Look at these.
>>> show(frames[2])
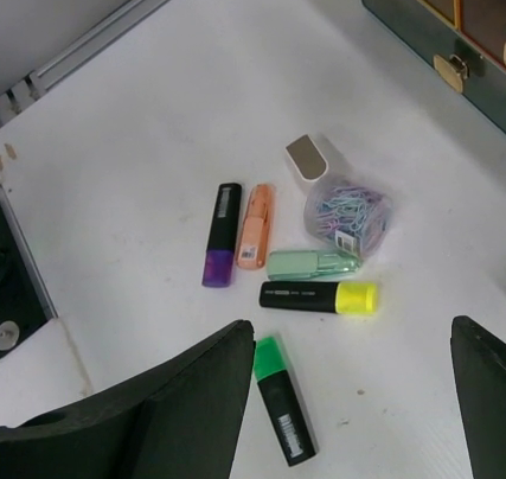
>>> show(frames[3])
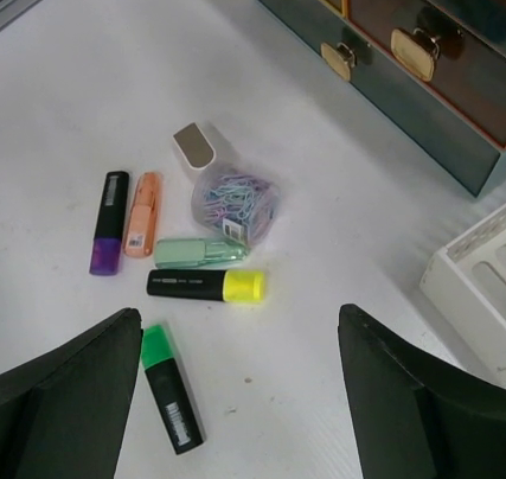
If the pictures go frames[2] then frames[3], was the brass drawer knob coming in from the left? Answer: No.
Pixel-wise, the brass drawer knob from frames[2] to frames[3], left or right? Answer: Left.
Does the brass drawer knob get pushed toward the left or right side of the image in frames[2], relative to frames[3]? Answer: Right.
